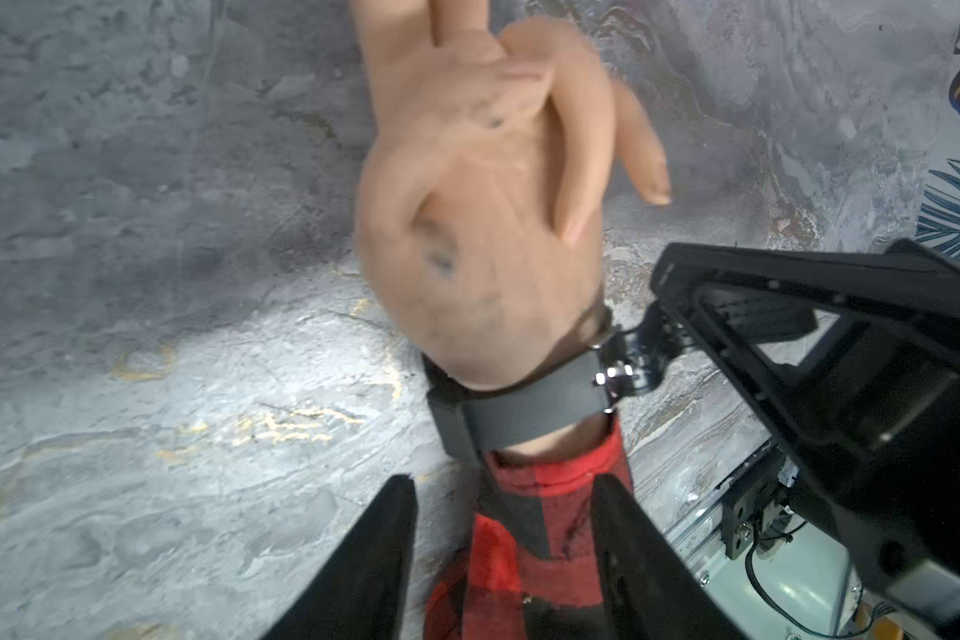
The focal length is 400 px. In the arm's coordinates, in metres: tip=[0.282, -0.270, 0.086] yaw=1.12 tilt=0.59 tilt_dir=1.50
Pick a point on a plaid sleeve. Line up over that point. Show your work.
Plaid sleeve: pixel (515, 592)
Spot straight below the gripper: (444, 417)
Error right in the picture ≈ 0.024 m
Error up in the picture ≈ -0.080 m
Picture right, in the arm's axes = (cos(yaw), sin(yaw)) = (cos(1.12), sin(1.12)) = (0.436, 0.900)
Picture up, in the arm's axes = (-sin(yaw), cos(yaw)) = (-0.900, 0.436)
Move = error right × picture right + error up × picture up = 0.024 × (0.436, 0.900) + (-0.080) × (-0.900, 0.436) = (0.082, -0.013) m
New position = tip + move = (0.282, -0.270) + (0.082, -0.013) = (0.364, -0.283) m
Distance to move = √(0.082² + (-0.013)²) = 0.083 m
Lined up before moving (within 0.02 m)? 0.083 ≥ 0.02, so no
